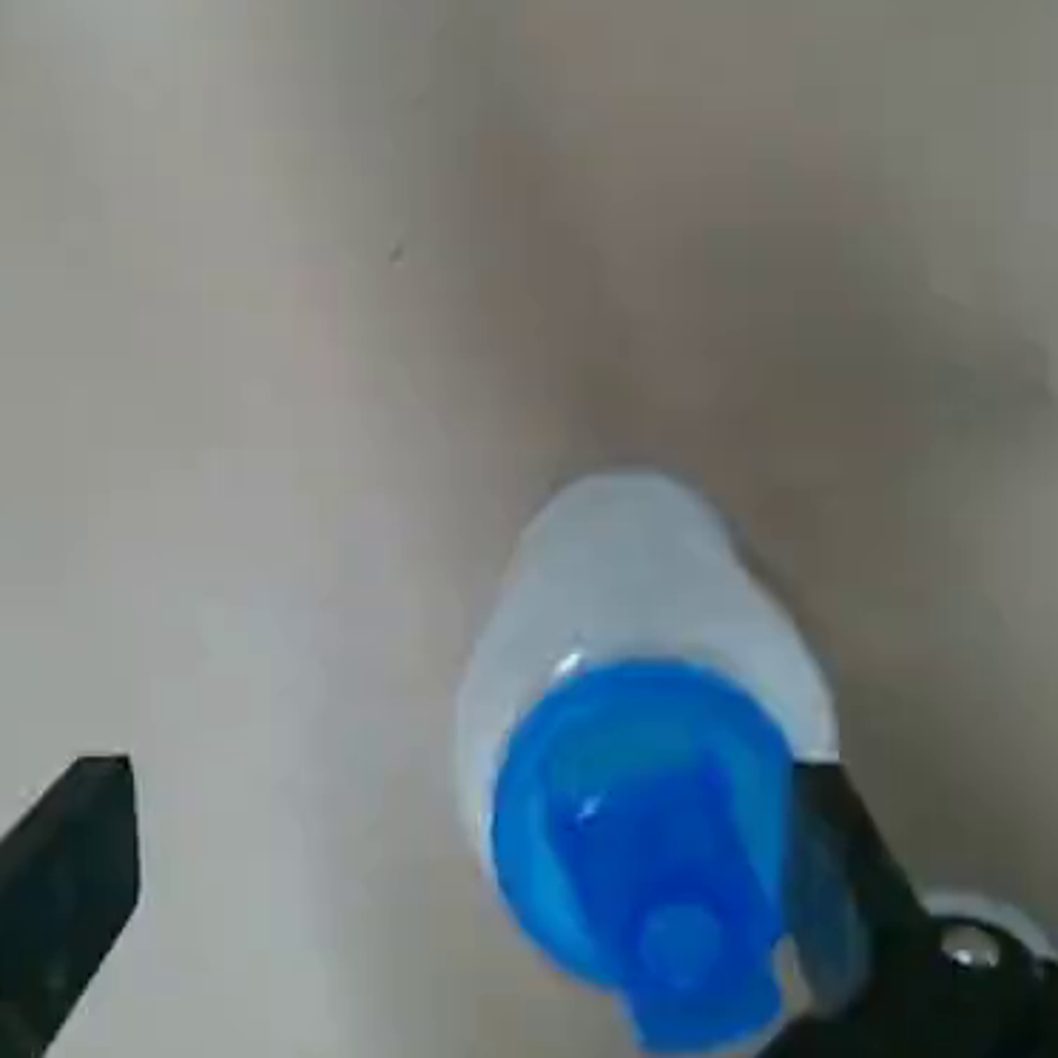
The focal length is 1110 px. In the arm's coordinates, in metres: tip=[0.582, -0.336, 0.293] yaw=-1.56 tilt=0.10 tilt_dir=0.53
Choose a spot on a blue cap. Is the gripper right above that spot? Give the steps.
Blue cap: at (644, 786)
Going straight down, the gripper lands at: (518, 627)
Offset right in the image ≈ 0.026 m
Offset up in the image ≈ -0.013 m
Image right, in the arm's axes = (cos(yaw), sin(yaw)) = (cos(-1.56), sin(-1.56)) = (0.011, -1.000)
Image up, in the arm's axes = (-sin(yaw), cos(yaw)) = (1.000, 0.011)
Move = offset right × image right + offset up × image up = 0.026 × (0.011, -1.000) + (-0.013) × (1.000, 0.011) = (-0.013, -0.026) m
Goal = tip + move = (0.582, -0.336) + (-0.013, -0.026) = (0.569, -0.362) m
Distance to move = √((-0.013)² + (-0.026)²) = 0.029 m
Lined up (within 0.02 m)? 0.029 ≥ 0.02, so no
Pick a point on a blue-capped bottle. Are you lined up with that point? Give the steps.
Blue-capped bottle: at (644, 695)
Going straight down, the gripper lands at: (518, 627)
Offset right in the image ≈ 0.026 m
Offset up in the image ≈ 0.000 m
Image right, in the arm's axes = (cos(yaw), sin(yaw)) = (cos(-1.56), sin(-1.56)) = (0.011, -1.000)
Image up, in the arm's axes = (-sin(yaw), cos(yaw)) = (1.000, 0.011)
Move = offset right × image right + offset up × image up = 0.026 × (0.011, -1.000) + 0.000 × (1.000, 0.011) = (0.000, -0.026) m
Goal = tip + move = (0.582, -0.336) + (0.000, -0.026) = (0.582, -0.362) m
Distance to move = √(0.000² + (-0.026)²) = 0.026 m
Lined up (within 0.02 m)? 0.026 ≥ 0.02, so no
